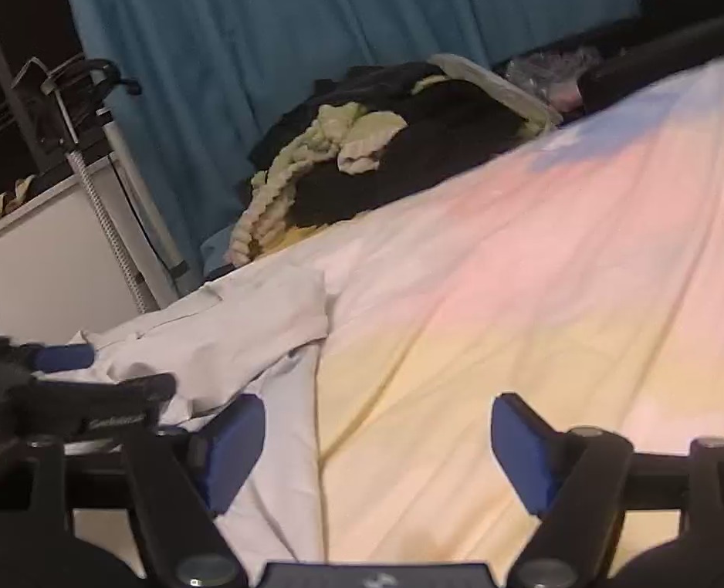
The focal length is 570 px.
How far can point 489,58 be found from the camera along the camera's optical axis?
1.553 m

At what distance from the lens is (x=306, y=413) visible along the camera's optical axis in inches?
14.11

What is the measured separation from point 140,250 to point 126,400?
1231 millimetres

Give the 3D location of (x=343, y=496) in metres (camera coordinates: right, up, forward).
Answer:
(-0.010, -0.102, 0.277)

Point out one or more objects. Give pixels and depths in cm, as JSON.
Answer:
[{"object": "bed", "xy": [622, 272], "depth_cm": 36.0}]

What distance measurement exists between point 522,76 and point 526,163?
97.4 cm

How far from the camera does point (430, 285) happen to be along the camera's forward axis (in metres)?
0.452

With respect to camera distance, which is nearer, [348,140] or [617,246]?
[617,246]

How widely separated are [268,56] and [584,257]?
1343mm

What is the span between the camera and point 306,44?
150.6cm

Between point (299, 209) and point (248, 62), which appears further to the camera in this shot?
point (248, 62)

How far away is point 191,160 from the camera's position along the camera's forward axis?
1.528 metres

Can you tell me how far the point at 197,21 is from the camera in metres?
1.424

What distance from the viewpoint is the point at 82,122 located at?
1257 mm

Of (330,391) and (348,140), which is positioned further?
(348,140)

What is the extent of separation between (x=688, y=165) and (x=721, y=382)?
25.4 centimetres

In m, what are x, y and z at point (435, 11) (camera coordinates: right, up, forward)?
(0.208, 0.801, 1.494)

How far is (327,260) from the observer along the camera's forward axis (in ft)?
1.981
